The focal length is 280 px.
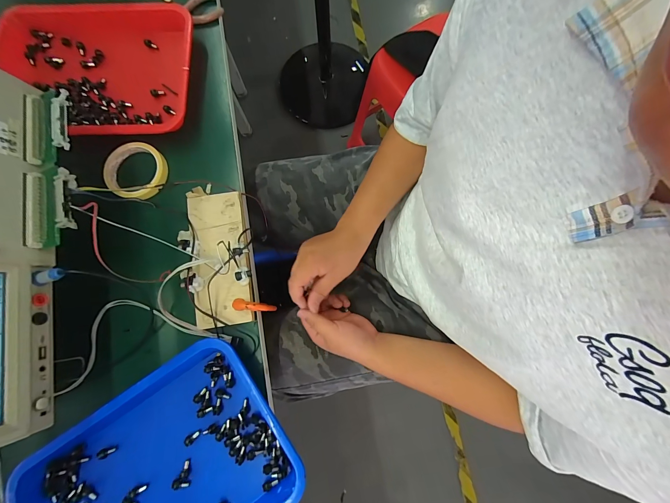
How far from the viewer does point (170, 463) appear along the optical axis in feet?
1.270

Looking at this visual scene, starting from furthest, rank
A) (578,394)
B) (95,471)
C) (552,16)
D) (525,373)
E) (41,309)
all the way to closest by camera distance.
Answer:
(95,471) → (41,309) → (525,373) → (578,394) → (552,16)

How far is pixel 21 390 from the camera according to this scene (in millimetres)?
302

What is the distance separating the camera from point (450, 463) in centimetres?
115.9

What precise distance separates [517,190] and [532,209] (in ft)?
0.066

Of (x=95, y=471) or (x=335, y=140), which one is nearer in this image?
(x=95, y=471)

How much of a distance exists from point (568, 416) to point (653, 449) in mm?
57

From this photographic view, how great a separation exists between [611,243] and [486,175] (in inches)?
4.04

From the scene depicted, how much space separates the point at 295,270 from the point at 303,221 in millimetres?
163

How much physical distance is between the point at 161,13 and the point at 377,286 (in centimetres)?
59.9

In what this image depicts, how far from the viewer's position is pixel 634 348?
0.619 feet

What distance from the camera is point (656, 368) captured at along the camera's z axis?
0.182m

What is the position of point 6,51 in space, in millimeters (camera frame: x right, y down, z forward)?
(-572, -348, 495)

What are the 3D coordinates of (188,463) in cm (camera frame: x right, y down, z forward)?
(-19.9, 28.9, 38.8)

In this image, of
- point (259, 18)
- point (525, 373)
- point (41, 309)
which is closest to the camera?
point (525, 373)

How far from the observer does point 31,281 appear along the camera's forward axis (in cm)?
32.9

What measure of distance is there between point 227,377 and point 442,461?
1.183 meters

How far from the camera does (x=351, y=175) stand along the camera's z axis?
1.740 ft

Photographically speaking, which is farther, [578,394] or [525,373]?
[525,373]

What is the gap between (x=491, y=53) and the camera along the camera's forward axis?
22.4cm

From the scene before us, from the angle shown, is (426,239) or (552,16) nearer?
(552,16)

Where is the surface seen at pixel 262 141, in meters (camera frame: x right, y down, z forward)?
(-0.355, -0.539, 1.401)

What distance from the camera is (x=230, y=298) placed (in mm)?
414
